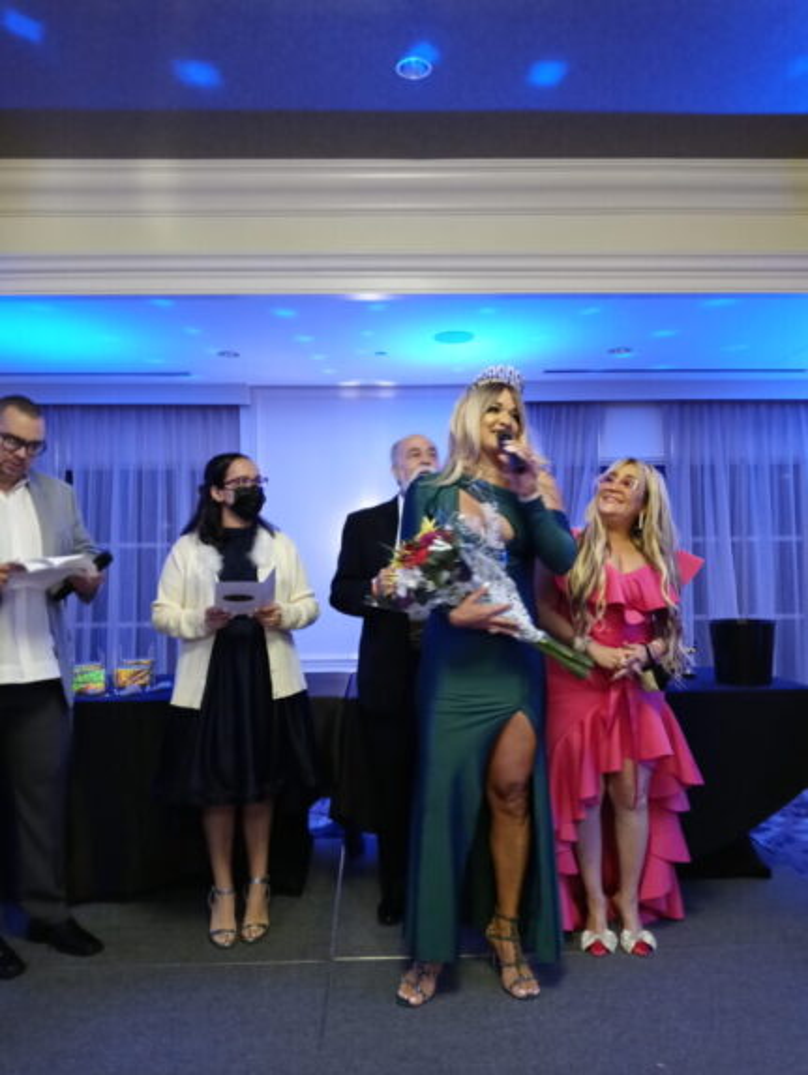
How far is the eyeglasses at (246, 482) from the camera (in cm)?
290.0
